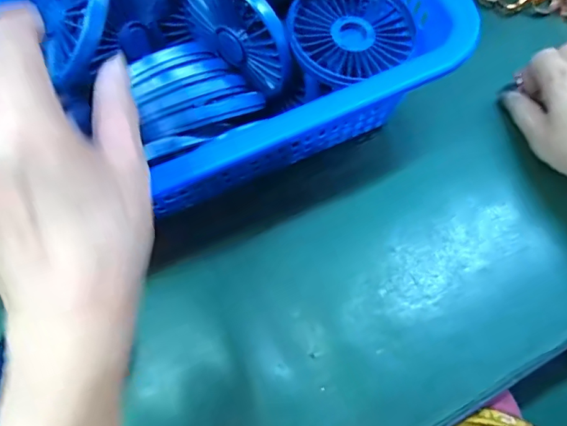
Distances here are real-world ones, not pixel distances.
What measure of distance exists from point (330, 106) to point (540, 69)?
157 mm

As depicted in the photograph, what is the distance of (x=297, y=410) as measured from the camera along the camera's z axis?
1.085 feet

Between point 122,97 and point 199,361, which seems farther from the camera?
point 199,361

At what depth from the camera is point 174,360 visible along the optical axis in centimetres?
35.5

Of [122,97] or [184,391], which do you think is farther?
[184,391]

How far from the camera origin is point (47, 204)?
0.190m

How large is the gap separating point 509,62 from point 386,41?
167 mm

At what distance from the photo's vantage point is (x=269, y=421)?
1.088 feet

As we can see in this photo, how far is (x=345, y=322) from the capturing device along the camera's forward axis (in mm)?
349

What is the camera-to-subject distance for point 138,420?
0.332m

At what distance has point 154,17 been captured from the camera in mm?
364

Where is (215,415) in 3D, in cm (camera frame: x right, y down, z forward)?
(-4.7, 14.6, 33.6)

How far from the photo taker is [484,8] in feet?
1.393

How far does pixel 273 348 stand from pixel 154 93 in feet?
0.640

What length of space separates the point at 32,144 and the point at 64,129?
1.5 centimetres

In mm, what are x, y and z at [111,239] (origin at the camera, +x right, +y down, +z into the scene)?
(-68, 11, 197)

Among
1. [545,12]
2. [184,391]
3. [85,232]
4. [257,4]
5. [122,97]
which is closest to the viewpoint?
[85,232]

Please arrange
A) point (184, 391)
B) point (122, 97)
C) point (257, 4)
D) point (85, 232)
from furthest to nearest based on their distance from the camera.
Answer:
1. point (184, 391)
2. point (257, 4)
3. point (122, 97)
4. point (85, 232)

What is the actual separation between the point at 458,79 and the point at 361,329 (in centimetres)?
24.6

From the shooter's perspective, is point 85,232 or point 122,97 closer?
point 85,232

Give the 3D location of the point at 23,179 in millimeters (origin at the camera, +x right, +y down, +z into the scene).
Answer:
(-95, -12, 187)

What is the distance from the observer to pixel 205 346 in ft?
1.176

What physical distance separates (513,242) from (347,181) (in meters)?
0.140
